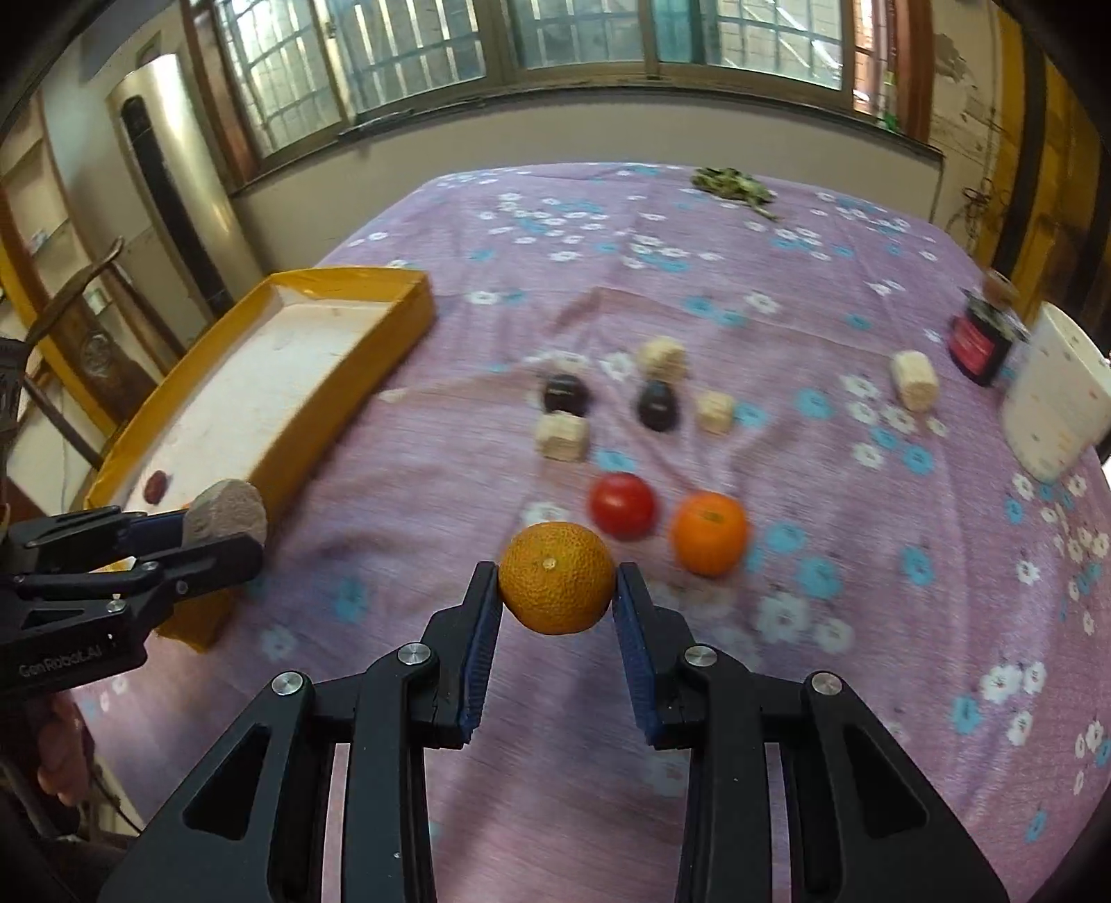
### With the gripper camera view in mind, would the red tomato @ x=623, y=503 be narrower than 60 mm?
yes

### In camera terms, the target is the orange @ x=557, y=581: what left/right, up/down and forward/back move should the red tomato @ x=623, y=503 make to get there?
left 29 mm, down 12 mm, back 76 mm

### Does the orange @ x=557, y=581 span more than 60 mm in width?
no

